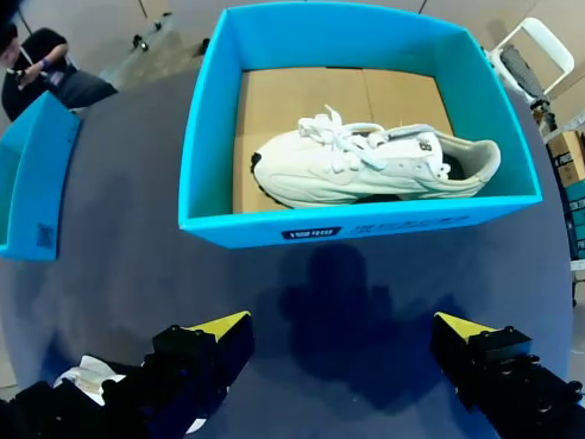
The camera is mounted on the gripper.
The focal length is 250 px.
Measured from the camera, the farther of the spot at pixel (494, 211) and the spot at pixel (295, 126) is the spot at pixel (295, 126).
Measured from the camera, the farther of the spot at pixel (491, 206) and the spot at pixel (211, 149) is the spot at pixel (211, 149).
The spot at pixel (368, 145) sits twenty-four centimetres from the camera.
